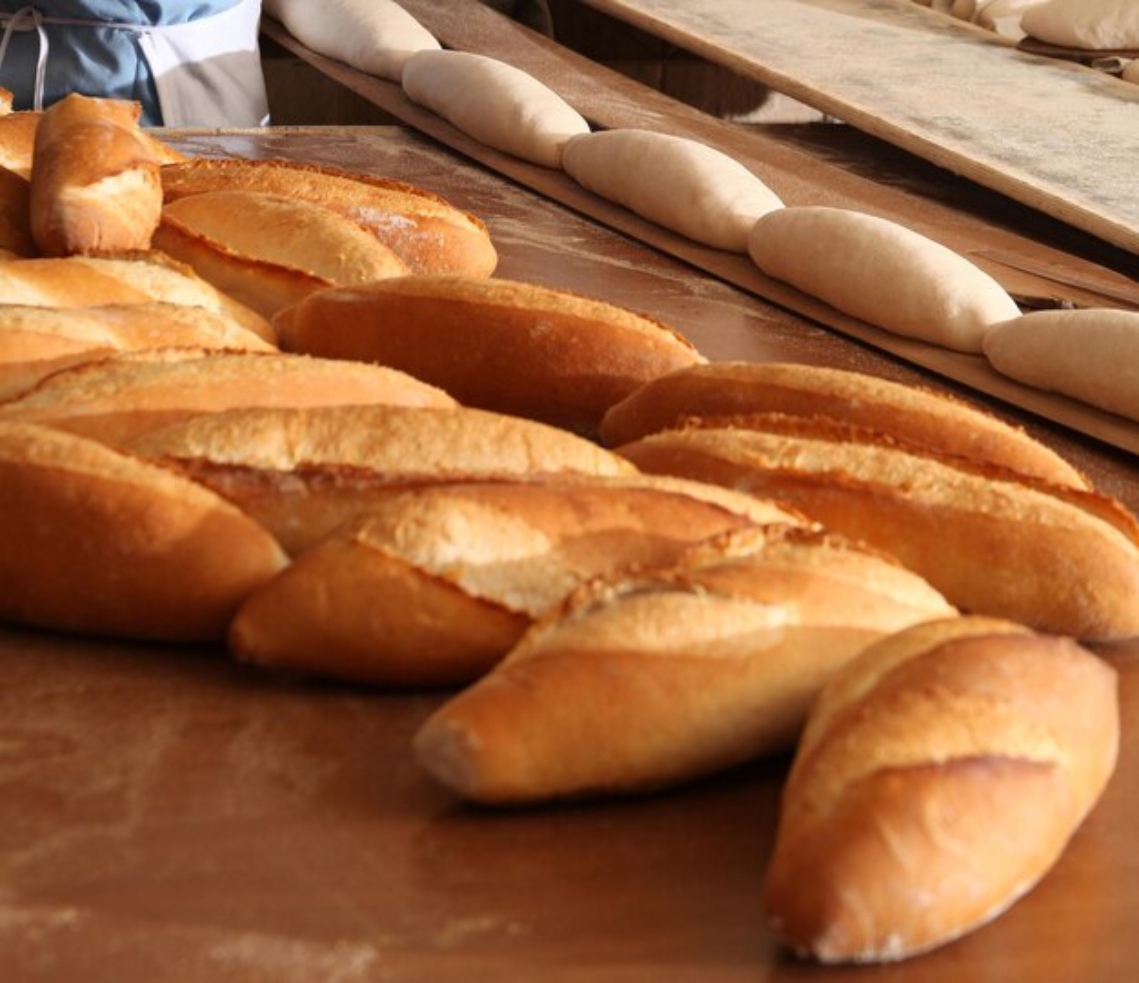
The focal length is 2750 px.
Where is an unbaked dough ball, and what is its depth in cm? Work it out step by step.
Pixel: (879, 275)
Edges: (755, 228), (1007, 319)
Size in the image = sqrt((1007 - 755)^2 + (319 - 228)^2) = 268 px
Actual size ≈ 20.9 cm
Depth = focal length * actual size / size in the image = 2750 * 20.9 / 268 = 214.5 cm
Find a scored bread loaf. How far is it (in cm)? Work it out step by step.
Pixel: (470, 570)
Edges: (230, 641), (792, 516)
Size in the image = sqrt((792 - 230)^2 + (641 - 516)^2) = 576 px
Actual size ≈ 28.5 cm
Depth = focal length * actual size / size in the image = 2750 * 28.5 / 576 = 136.1 cm
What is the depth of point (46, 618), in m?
1.419
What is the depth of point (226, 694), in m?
1.373
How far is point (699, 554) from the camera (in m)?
1.352
